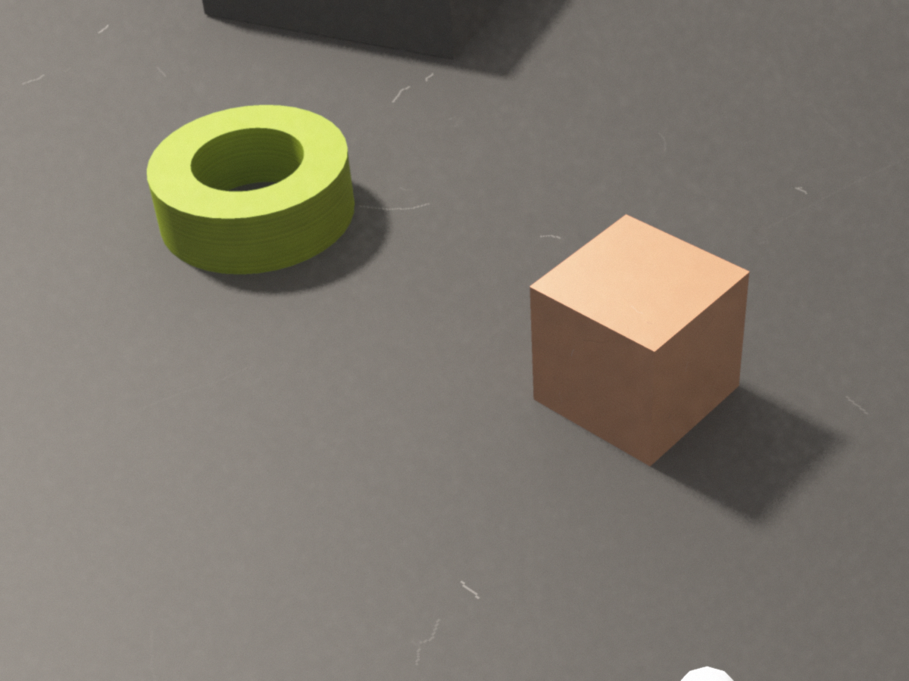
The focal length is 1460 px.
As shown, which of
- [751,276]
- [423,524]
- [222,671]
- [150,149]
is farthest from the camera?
[150,149]

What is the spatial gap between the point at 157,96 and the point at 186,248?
0.094m

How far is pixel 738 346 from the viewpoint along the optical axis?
13.52 inches

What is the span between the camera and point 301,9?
0.492 metres

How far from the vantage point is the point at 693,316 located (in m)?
0.320

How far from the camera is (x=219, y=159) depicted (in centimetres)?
42.2

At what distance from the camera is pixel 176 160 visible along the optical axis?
1.342 feet

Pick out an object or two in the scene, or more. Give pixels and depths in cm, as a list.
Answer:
- block [638,337]: 31.6 cm

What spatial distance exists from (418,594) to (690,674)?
104mm

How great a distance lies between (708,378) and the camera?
33.8 centimetres

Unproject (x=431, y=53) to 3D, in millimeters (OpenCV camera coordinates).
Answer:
(-8, -95, 480)

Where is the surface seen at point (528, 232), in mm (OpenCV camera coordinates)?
(21, -30, 405)

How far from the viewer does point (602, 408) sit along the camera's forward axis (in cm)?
33.6

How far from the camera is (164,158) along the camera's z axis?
16.15 inches

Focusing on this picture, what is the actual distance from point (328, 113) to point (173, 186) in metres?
0.076

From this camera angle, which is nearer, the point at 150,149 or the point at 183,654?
the point at 183,654

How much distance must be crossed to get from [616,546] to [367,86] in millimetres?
208

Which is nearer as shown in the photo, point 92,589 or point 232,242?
point 92,589
